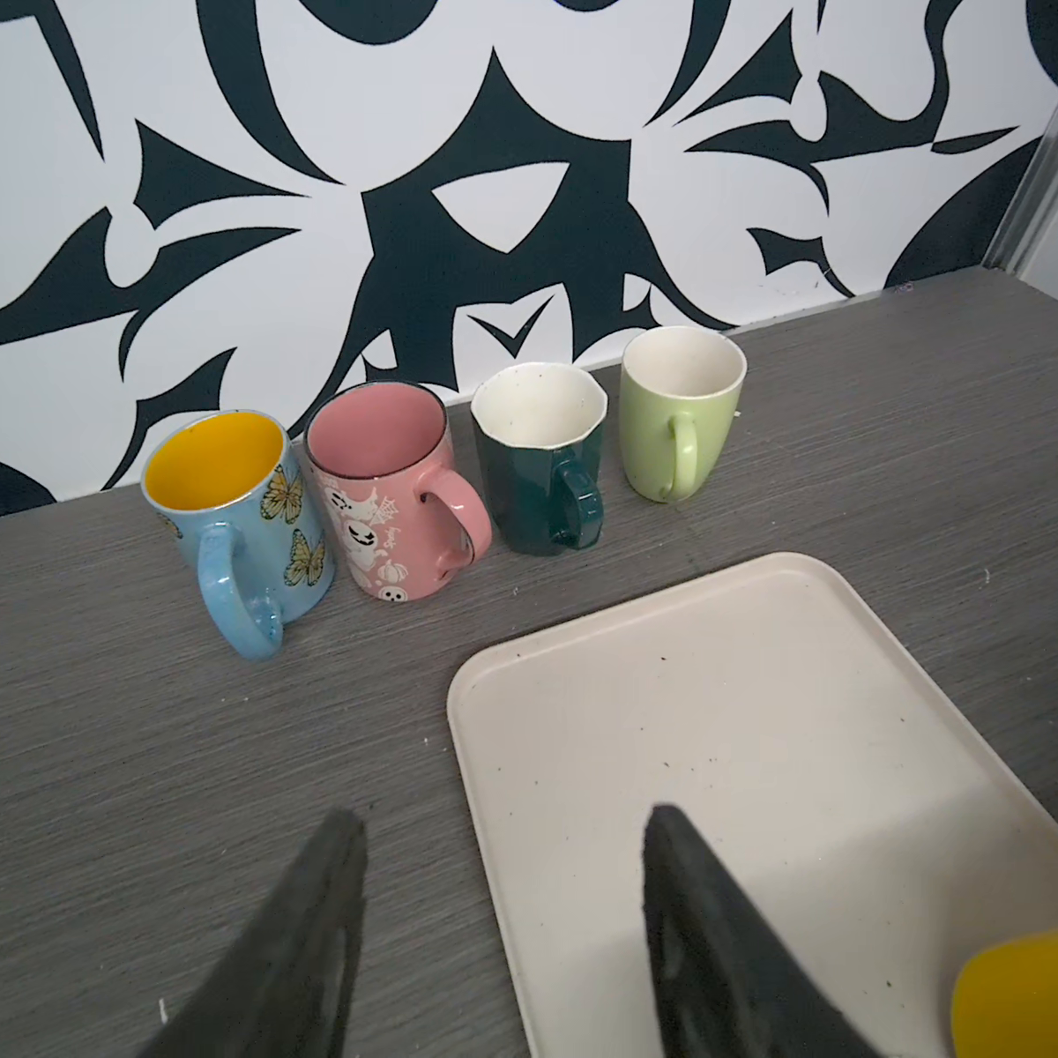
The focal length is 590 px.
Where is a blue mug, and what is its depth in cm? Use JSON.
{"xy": [221, 479], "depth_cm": 38.8}
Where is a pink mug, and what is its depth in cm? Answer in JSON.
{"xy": [409, 516], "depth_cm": 35.1}
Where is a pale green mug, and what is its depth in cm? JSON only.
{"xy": [685, 365], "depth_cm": 43.7}
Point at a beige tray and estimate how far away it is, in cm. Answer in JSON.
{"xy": [733, 696], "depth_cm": 35.3}
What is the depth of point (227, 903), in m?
0.301
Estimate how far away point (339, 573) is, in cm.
43.7
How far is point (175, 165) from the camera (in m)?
0.418
